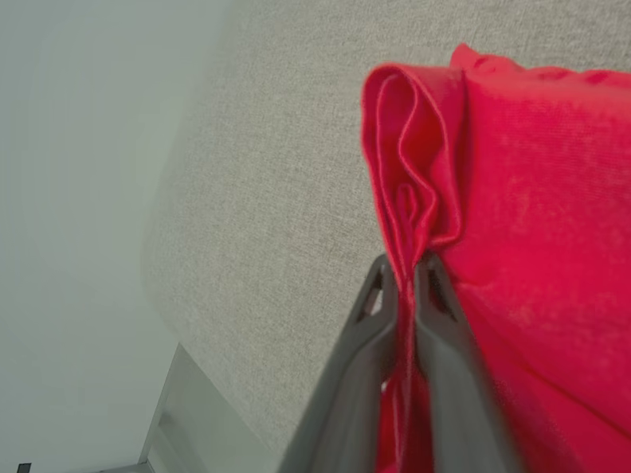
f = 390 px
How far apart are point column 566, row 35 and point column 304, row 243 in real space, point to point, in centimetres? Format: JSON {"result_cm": 16.0}
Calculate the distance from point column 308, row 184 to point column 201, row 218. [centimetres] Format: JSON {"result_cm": 13.8}
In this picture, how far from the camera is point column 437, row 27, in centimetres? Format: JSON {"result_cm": 18.5}
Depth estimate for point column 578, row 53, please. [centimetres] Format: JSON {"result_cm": 12.6}
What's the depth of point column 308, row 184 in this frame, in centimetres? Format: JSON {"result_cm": 23.6}
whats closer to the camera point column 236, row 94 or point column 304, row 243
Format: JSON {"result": "point column 304, row 243"}
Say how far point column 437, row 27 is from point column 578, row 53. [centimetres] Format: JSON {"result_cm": 7.8}
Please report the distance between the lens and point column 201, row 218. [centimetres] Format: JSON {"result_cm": 34.2}
